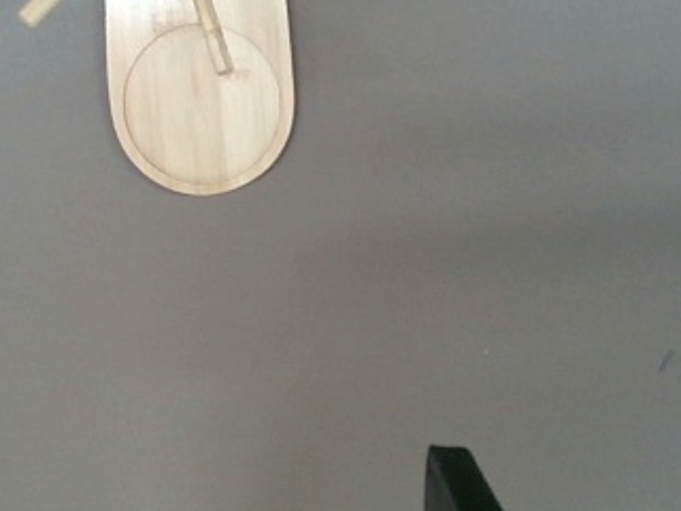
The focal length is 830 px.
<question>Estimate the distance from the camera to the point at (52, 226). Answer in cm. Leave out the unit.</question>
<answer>61.9</answer>
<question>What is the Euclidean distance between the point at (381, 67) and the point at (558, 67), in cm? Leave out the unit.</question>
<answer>13.3</answer>
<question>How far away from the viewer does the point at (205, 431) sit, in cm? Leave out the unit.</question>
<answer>67.7</answer>
